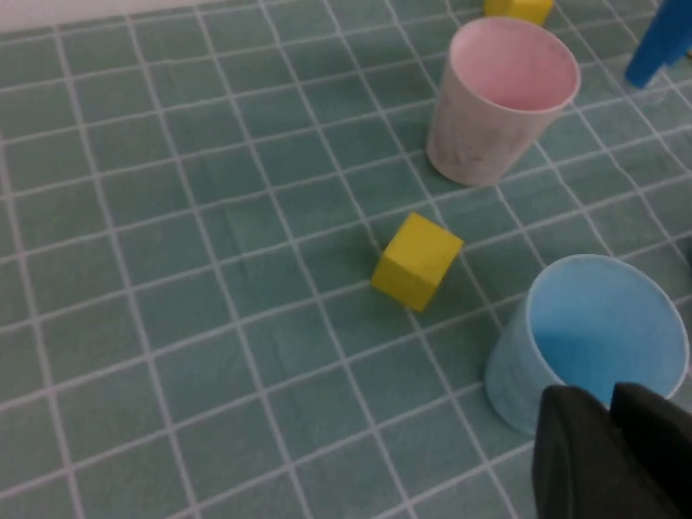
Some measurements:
So how far away from us is pixel x=559, y=416 in this picture?
102 mm

So how far away from us is pixel x=173, y=291 in this picture?
364 mm

So how far away from us is the light blue cup at pixel x=589, y=341 in this picture?
346 mm

So how far away from us is pixel x=482, y=144 in this picture?
396 mm

So how far away from us is pixel x=324, y=193 in this picture?
416 mm

So how far away from us is pixel x=188, y=57 in this picture?
457 mm

camera to pixel x=17, y=269 distance pls
356 mm

